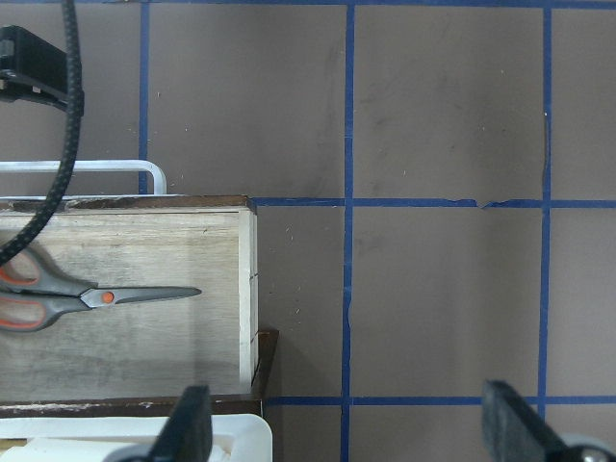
Tell me the sideways offset of the scissors relative to the end effector. Round it.

left 27 cm

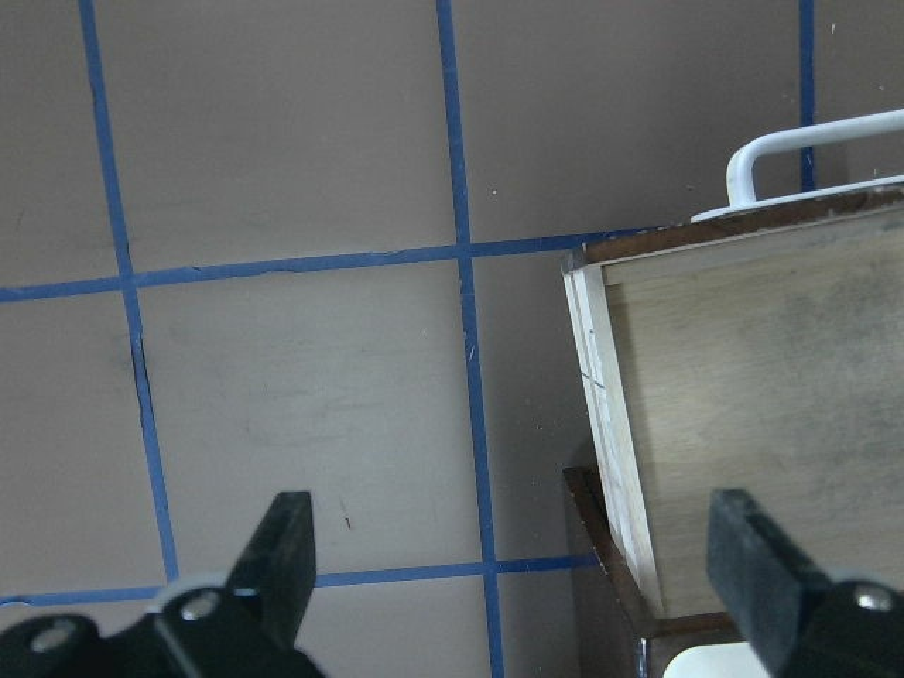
Tell me the sideways offset of the white handle relative to the end effector. Round it.

right 17 cm

